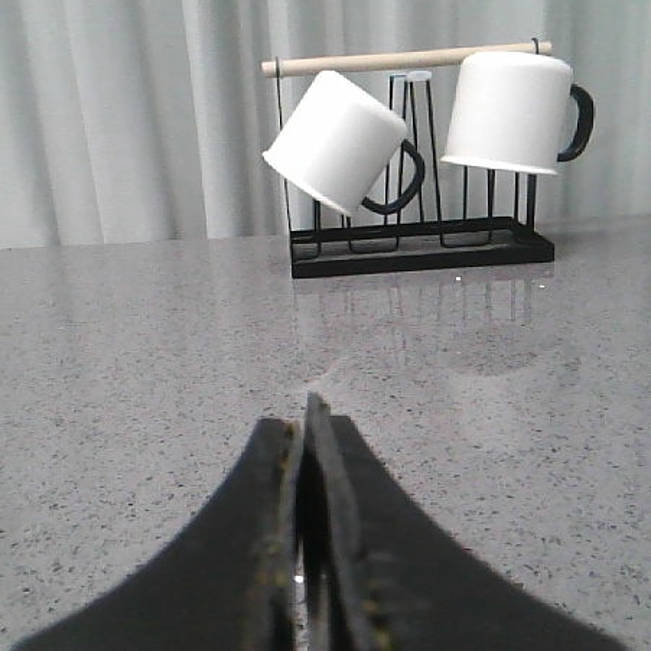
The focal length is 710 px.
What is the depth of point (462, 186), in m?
0.710
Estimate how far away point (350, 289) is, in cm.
56.6
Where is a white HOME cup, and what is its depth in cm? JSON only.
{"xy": [510, 97], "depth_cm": 52.9}
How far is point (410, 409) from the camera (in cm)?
36.6
